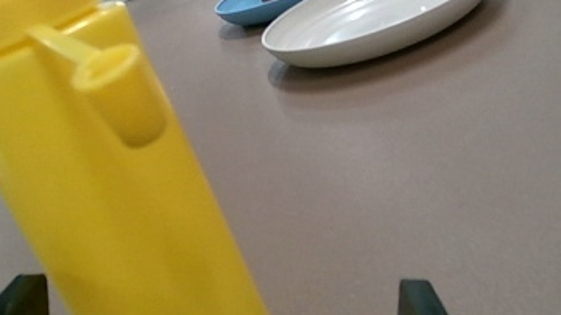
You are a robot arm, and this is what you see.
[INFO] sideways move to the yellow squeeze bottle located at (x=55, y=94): 3.4 centimeters left
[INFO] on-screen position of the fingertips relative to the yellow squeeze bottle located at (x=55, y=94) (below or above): below
